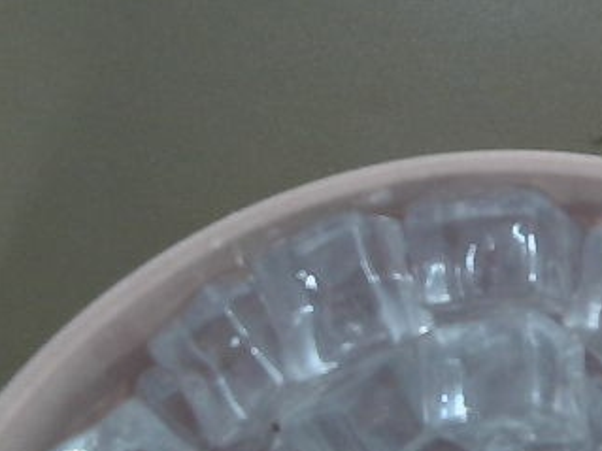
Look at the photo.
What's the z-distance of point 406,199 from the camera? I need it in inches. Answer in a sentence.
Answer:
Relative to the camera, point 406,199 sits at a depth of 6.7in.
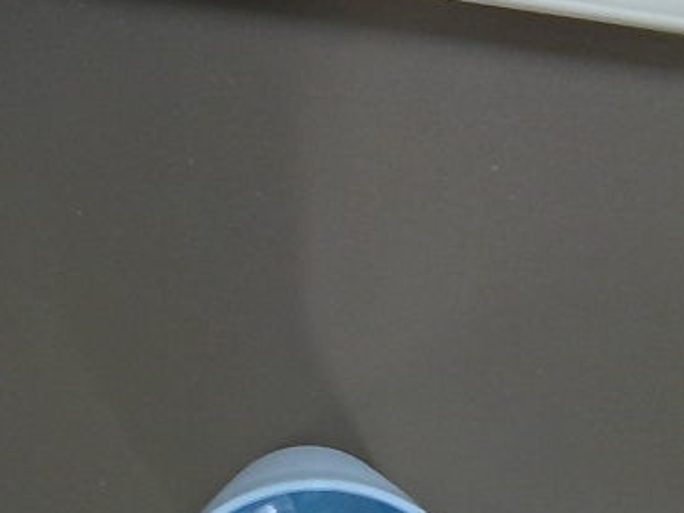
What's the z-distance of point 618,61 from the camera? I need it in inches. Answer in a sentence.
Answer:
Relative to the camera, point 618,61 sits at a depth of 10.0in.
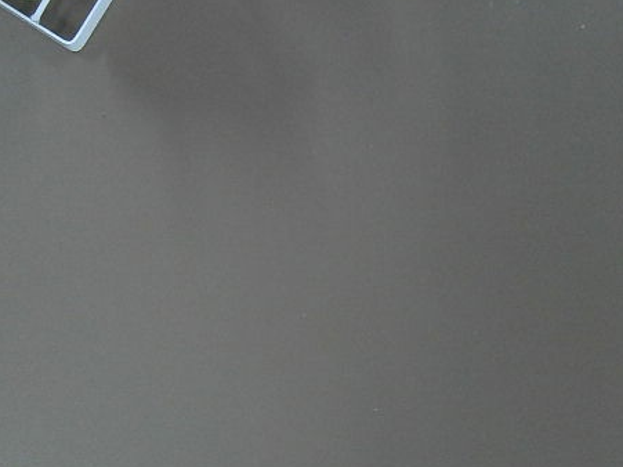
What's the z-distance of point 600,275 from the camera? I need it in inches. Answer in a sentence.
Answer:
Relative to the camera, point 600,275 sits at a depth of 15.3in.
